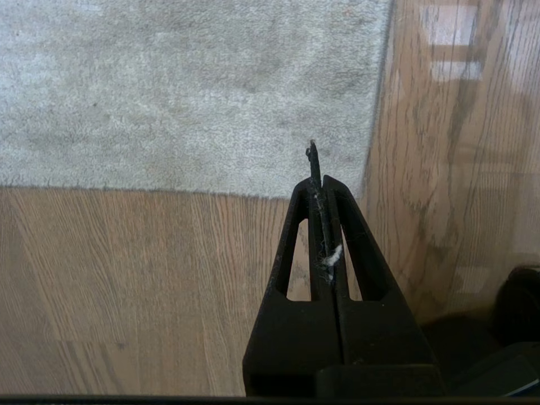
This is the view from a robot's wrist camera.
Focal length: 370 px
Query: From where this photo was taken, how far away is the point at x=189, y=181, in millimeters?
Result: Estimated at 477 millimeters.
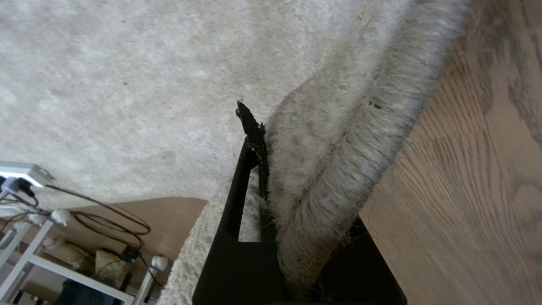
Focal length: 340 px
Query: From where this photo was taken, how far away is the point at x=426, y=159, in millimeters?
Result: Estimated at 366 millimeters.
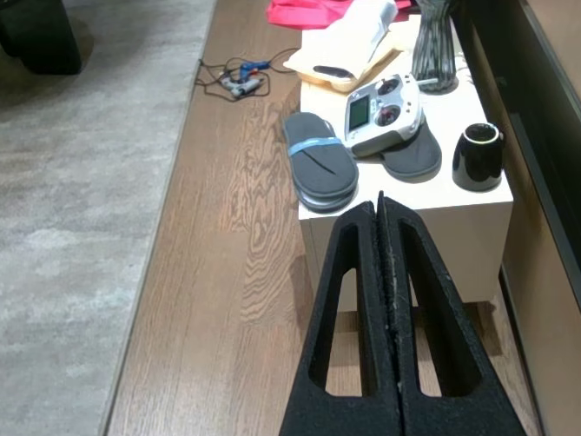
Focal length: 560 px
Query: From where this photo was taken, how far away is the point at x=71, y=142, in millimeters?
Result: Estimated at 1906 millimeters.
